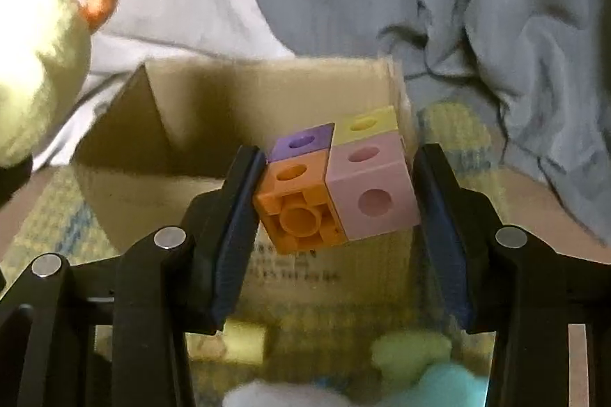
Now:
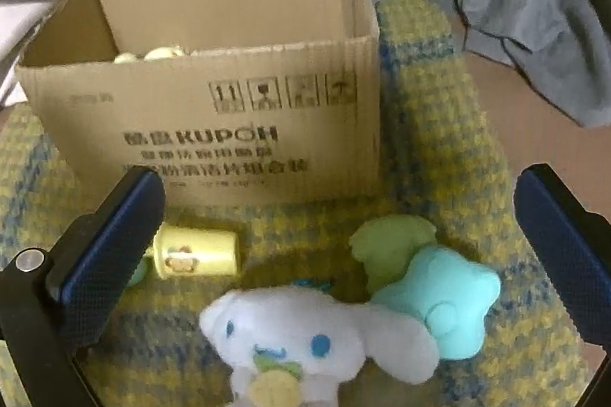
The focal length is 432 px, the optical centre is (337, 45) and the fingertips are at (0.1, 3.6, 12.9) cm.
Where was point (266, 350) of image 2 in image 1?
out of view
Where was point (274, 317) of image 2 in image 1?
out of view
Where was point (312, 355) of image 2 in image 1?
out of view
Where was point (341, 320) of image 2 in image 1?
out of view
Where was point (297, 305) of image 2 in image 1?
[315, 403]
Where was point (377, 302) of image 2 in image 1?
[388, 406]
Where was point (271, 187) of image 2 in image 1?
[304, 288]
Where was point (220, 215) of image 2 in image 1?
[253, 308]
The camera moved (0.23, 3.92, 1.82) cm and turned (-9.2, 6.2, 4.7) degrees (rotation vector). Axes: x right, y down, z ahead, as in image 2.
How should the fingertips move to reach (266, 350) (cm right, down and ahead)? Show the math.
Match in image 1: out of view, so can't triangulate
Depth by eye ≈ 17.0 cm
Right of the camera ≈ -3.5 cm
Down from the camera ≈ 14.9 cm
From the fingertips = (right, down, depth) − fingertips = (-3.5, 14.9, 17.0) − (0.1, 3.6, 12.9) = (-3.6, 11.3, 4.1) cm
Between the fingers? no
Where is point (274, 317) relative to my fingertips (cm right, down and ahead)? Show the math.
Match in image 1: out of view, so can't triangulate
Depth by eye ≈ 18.2 cm
Right of the camera ≈ -3.1 cm
Down from the camera ≈ 13.5 cm
From the fingertips = (right, down, depth) − fingertips = (-3.1, 13.5, 18.2) − (0.1, 3.6, 12.9) = (-3.2, 9.9, 5.3) cm
Between the fingers? no
